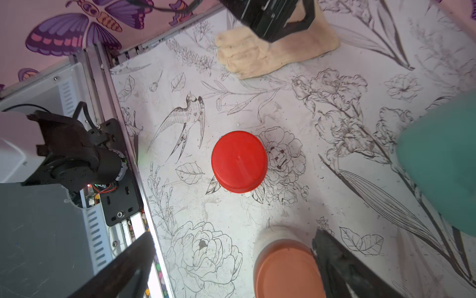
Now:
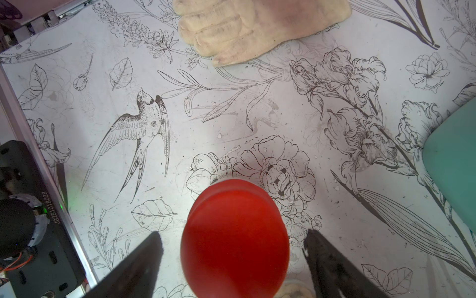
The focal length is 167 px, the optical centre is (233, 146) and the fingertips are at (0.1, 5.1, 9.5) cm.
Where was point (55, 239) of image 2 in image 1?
[129, 179]
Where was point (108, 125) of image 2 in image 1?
[167, 113]
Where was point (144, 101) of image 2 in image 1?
[191, 99]
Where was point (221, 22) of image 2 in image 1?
[245, 50]
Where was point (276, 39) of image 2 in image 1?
[283, 61]
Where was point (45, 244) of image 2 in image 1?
[123, 181]
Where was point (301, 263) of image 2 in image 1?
[291, 219]
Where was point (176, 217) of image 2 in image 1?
[204, 176]
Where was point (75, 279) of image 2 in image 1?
[138, 206]
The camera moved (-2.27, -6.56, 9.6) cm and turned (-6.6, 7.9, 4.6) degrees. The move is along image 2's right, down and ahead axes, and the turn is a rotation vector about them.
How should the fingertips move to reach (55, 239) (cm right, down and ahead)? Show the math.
Same point in image 1: (129, 179)
Lens distortion: small
With the camera's turn undone = (129, 179) rotated by (6.6, -7.9, -4.6) degrees = (99, 172)
Shift in y = 172 − 239 = -67 px
Pixels from centre = 172 − 146 = 26 px
Depth = (focal length × move down − pixels from centre × move ahead) / shift = (167 × (-6.56) − 26 × 9.6) / (-67) = (-1095.52 − 249.6) / (-67) = -1345.12 / (-67) = 20.1 cm
Right of the camera ≈ -21.5 cm
Down from the camera ≈ 10.4 cm
From the fingertips = (right, down, depth) − fingertips = (-21.5, 10.4, 20.1) − (0.1, 5.1, 9.5) = (-21.6, 5.3, 10.6) cm
If I closed now, would that point be between the fingertips? no
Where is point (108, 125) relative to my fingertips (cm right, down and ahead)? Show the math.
Same point in image 1: (167, 113)
Lens distortion: small, but non-square pixels can throw off triangulation
Estimated depth ≈ 23.7 cm
Right of the camera ≈ -17.8 cm
Down from the camera ≈ -2.7 cm
From the fingertips = (right, down, depth) − fingertips = (-17.8, -2.7, 23.7) − (0.1, 5.1, 9.5) = (-17.9, -7.8, 14.2) cm
If I closed now, would that point be between the fingertips? no
